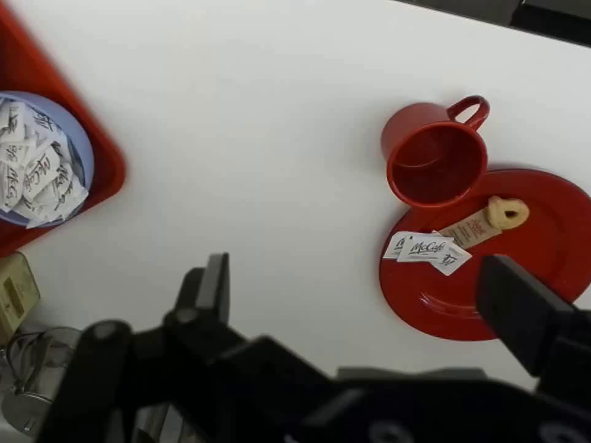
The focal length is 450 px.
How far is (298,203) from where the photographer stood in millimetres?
557

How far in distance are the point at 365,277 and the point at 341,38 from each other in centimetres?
30.4

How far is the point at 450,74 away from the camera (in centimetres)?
47.6

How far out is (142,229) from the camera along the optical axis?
1.910 feet

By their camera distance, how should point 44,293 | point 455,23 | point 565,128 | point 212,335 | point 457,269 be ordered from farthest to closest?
point 44,293, point 457,269, point 565,128, point 455,23, point 212,335

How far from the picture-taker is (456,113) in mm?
475

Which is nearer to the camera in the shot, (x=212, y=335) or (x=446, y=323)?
(x=212, y=335)

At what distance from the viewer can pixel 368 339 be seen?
66.9 centimetres

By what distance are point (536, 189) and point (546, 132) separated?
2.44 inches

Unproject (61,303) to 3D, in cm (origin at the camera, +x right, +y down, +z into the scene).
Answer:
(-35.0, 12.2, 65.3)

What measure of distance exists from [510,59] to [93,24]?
1.396 ft

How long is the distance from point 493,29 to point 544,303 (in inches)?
15.87

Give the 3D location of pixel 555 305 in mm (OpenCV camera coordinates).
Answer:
(73, 24, 132)

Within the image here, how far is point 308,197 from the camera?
552mm

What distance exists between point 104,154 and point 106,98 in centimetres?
6.8

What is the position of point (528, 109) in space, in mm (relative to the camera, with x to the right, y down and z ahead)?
(244, -118, 493)

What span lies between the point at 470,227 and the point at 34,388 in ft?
2.113

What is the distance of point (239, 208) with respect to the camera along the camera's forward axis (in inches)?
22.11

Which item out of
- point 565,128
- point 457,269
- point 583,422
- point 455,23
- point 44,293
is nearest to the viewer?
point 583,422

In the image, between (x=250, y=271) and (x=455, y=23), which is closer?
(x=455, y=23)

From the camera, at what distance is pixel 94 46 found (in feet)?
1.530

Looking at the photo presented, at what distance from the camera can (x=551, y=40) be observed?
1.508 feet

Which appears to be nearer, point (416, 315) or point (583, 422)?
point (583, 422)
